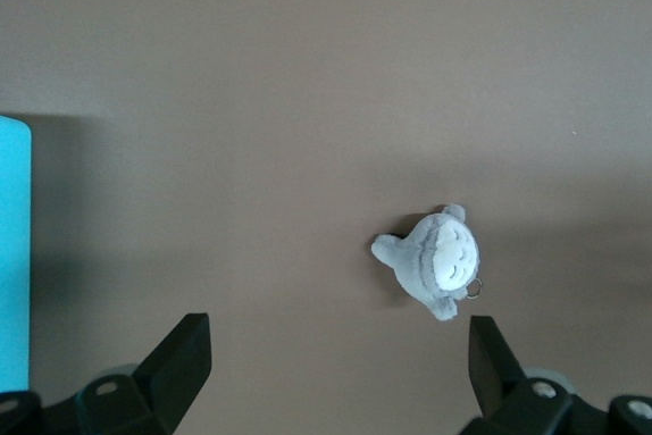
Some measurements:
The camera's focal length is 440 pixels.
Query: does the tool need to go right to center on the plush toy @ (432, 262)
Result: yes
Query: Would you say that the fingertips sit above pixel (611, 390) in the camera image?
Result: yes
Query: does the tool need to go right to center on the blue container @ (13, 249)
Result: no
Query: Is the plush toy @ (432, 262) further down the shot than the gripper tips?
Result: no
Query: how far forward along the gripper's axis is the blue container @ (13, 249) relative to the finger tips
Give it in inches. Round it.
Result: 7
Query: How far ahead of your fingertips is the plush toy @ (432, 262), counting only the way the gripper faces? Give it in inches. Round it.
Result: 9
